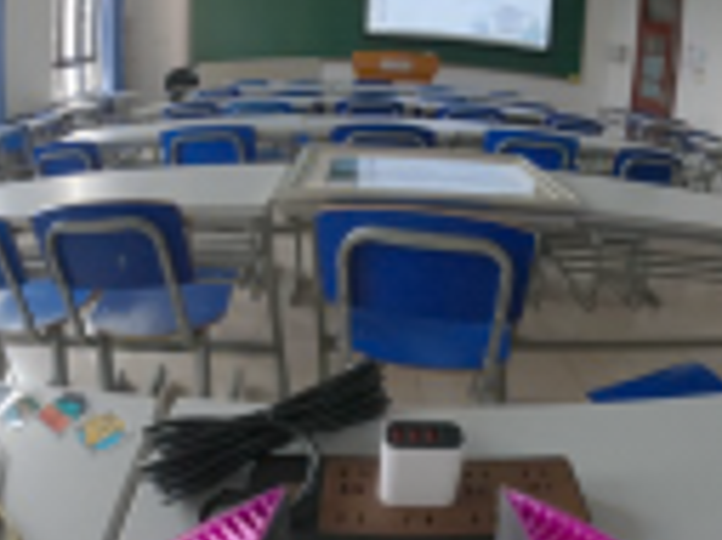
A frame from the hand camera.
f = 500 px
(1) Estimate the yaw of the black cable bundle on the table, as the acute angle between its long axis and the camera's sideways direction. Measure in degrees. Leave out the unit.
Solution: 30
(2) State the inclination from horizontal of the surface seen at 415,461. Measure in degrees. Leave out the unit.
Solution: 84
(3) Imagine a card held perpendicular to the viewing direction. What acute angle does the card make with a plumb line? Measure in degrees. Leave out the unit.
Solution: 25
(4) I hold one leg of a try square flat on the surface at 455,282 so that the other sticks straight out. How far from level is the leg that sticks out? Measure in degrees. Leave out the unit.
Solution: 7
